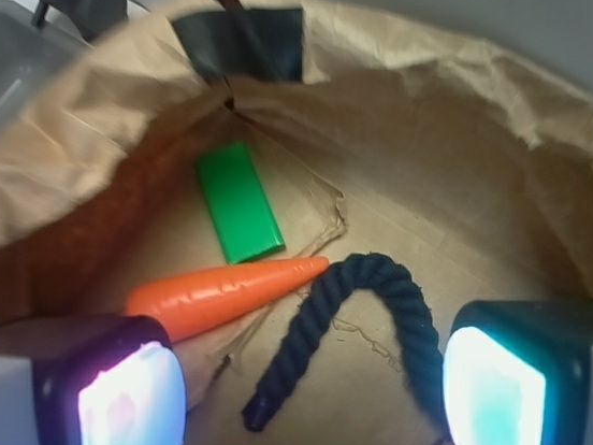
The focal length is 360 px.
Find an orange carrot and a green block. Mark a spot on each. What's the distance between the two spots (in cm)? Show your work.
Orange carrot: at (190, 304), depth ≈ 15.7 cm
Green block: at (243, 218), depth ≈ 17.8 cm
Offset across the image ≈ 4.3 cm
Depth offset = 17.8 − 15.7 = 2.1 cm
Distance = √(offset across the image² + depth offset²) = √(4.3² + 2.1²) = 4.8 cm
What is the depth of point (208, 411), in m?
0.165
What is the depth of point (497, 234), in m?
0.182
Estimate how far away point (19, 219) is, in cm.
8.1
